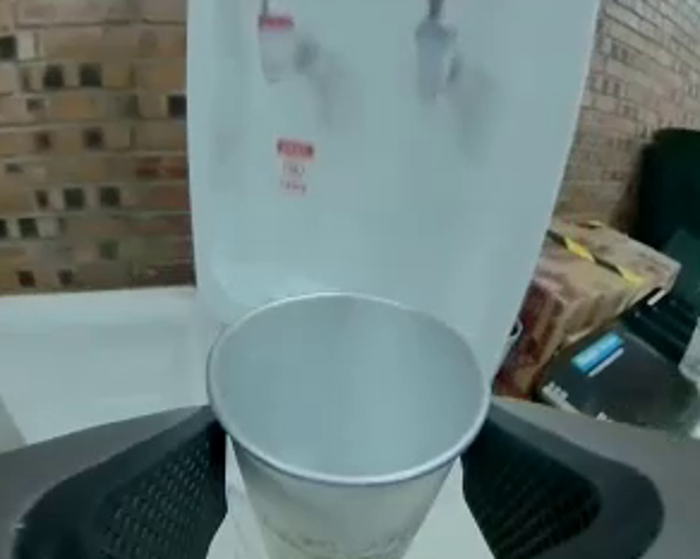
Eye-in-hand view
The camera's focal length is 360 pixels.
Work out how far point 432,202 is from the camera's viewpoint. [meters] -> I'd say 0.247 meters.
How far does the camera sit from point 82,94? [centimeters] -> 49.1 centimeters or so.
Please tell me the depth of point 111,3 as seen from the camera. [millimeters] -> 425 millimeters or so.
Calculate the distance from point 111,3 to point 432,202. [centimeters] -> It's about 64.3 centimeters.
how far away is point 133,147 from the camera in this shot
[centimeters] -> It's roughly 57.6 centimeters from the lens.
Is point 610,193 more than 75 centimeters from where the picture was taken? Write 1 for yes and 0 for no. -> 1
